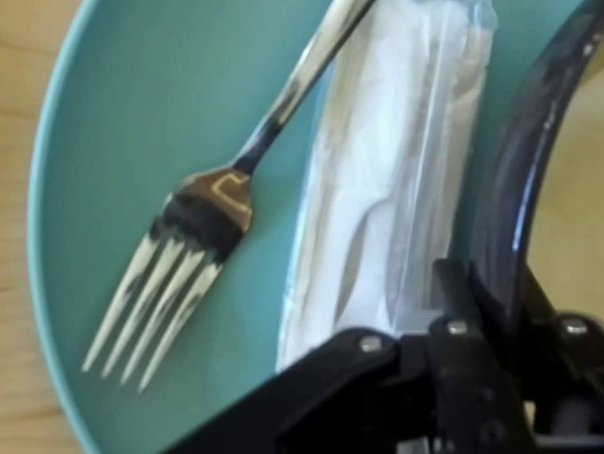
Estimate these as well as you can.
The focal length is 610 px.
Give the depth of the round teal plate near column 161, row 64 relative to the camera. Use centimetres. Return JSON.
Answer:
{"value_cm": 15.7}
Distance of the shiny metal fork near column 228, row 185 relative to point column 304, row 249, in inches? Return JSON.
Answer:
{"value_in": 1.0}
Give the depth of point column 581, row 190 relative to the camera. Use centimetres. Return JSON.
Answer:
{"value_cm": 19.5}
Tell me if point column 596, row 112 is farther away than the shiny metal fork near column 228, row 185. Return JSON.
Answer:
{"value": true}
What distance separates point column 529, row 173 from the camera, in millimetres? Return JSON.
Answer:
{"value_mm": 128}
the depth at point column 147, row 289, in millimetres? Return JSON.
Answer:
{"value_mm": 160}
